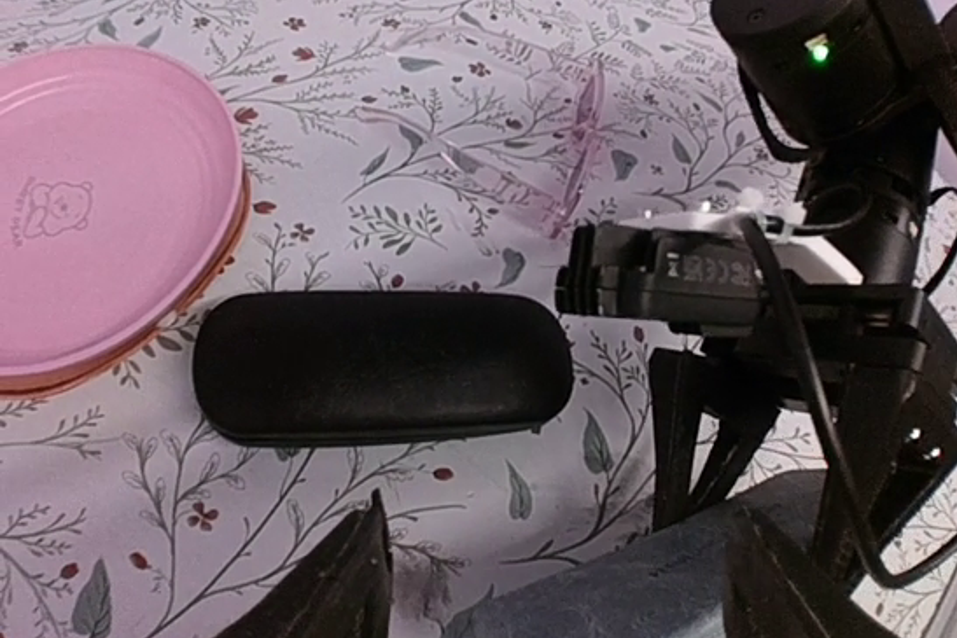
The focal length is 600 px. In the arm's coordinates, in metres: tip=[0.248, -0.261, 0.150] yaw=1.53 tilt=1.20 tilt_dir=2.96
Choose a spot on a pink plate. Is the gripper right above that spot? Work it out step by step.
Pink plate: pixel (118, 138)
Spot straight below the gripper: (427, 609)
Gap right in the picture ≈ -0.200 m
Gap up in the picture ≈ 0.184 m
Picture right, in the arm's axes = (cos(yaw), sin(yaw)) = (cos(1.53), sin(1.53)) = (0.041, 0.999)
Picture up, in the arm's axes = (-sin(yaw), cos(yaw)) = (-0.999, 0.041)
Move = gap right × picture right + gap up × picture up = -0.200 × (0.041, 0.999) + 0.184 × (-0.999, 0.041) = (-0.192, -0.192) m
Target = tip + move = (0.248, -0.261) + (-0.192, -0.192) = (0.056, -0.453) m
Distance to move = √((-0.192)² + (-0.192)²) = 0.272 m
Lined up (within 0.02 m)? 0.272 ≥ 0.02, so no
